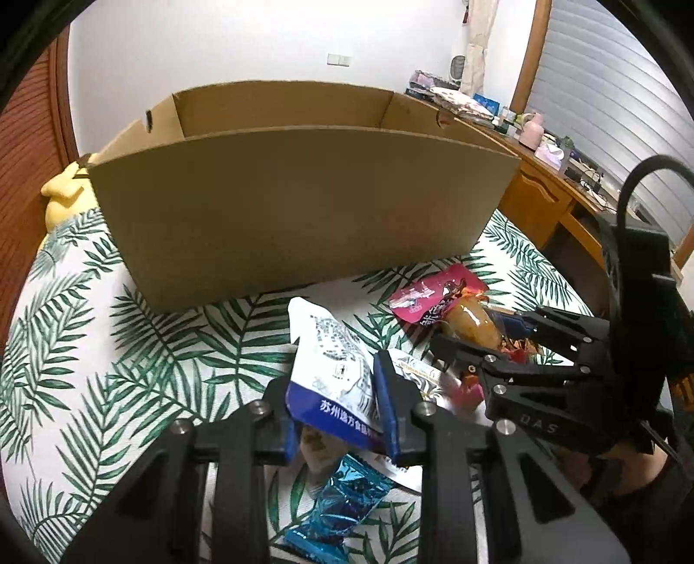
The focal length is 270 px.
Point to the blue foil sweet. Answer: (338, 495)
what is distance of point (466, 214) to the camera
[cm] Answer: 21.1 cm
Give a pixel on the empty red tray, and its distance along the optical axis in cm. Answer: This photo doesn't show any empty red tray.
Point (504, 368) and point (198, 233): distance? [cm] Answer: 18.4 cm
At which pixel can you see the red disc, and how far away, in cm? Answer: I can't answer that: there isn't a red disc in the photo.
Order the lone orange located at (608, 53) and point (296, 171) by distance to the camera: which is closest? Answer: This image doesn't seem to have a lone orange in it.
